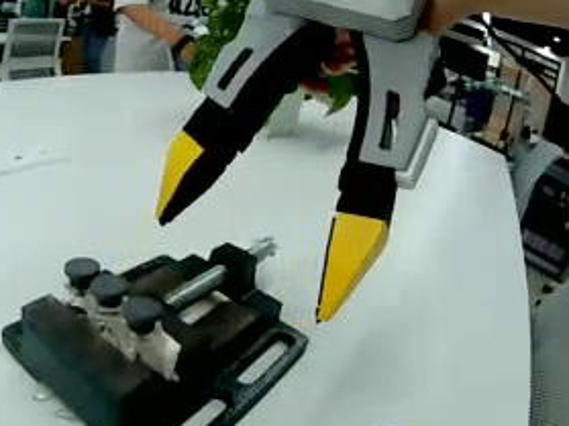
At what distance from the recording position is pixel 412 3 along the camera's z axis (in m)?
0.155

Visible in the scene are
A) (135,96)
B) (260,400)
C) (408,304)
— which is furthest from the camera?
(135,96)

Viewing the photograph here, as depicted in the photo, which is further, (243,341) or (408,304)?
(408,304)

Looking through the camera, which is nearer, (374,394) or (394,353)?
(374,394)

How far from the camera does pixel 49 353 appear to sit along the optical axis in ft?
0.573

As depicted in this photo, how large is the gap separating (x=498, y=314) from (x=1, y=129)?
72.2 centimetres

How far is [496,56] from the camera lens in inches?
204.35

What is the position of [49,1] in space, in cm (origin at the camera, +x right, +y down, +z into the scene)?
(-184.6, -191.1, 300.3)

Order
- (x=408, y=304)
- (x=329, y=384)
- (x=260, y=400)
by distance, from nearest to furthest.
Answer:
(x=260, y=400)
(x=329, y=384)
(x=408, y=304)

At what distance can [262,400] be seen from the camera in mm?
231

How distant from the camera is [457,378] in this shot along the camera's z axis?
0.299 m

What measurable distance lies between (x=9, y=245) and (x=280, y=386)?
0.790 ft

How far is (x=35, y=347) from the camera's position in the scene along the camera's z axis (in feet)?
0.595

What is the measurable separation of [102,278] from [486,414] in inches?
10.89

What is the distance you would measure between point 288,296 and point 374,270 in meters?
0.118

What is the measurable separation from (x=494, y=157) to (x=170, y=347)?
166.6cm

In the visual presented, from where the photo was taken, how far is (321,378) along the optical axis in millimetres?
263

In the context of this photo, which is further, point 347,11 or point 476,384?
point 476,384

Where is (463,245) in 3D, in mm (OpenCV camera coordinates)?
(251, 37, 559)

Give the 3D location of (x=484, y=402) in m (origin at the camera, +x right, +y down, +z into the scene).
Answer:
(0.161, 0.131, 0.279)

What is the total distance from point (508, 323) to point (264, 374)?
0.980ft

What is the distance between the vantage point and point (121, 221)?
381mm

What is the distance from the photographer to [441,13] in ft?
0.598
